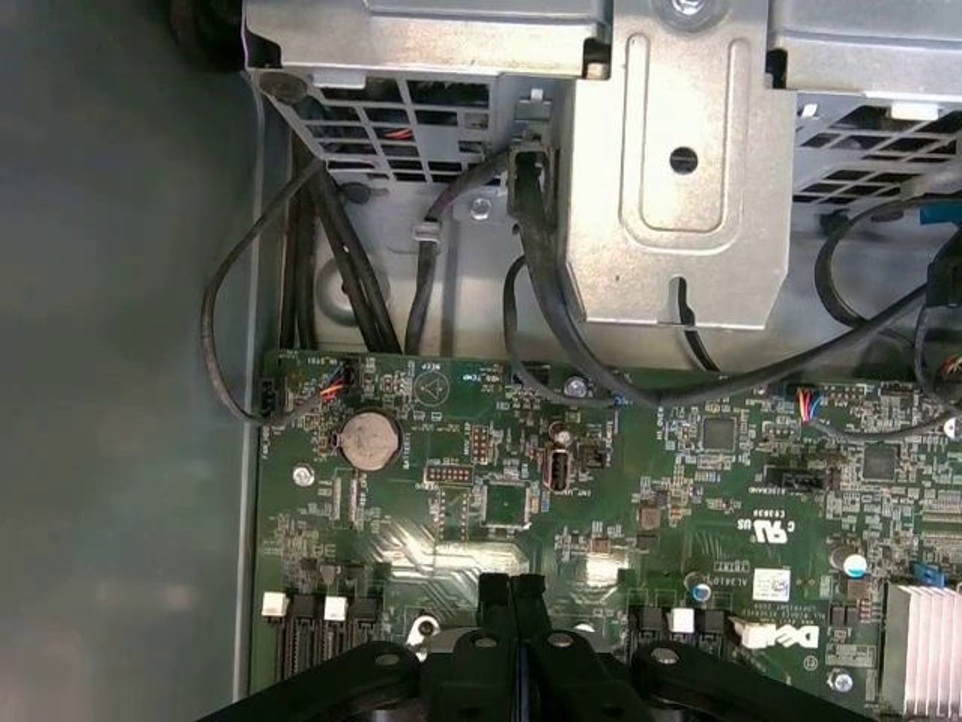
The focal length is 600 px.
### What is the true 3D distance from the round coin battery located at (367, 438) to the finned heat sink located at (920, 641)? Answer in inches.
roughly 7.9 inches

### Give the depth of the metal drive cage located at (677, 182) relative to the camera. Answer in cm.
roughly 12.8 centimeters

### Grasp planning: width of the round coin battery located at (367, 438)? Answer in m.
roughly 0.022 meters

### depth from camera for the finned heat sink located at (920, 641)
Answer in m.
roughly 0.201 meters

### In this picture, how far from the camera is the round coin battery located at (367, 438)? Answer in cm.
roughly 20.5 centimeters

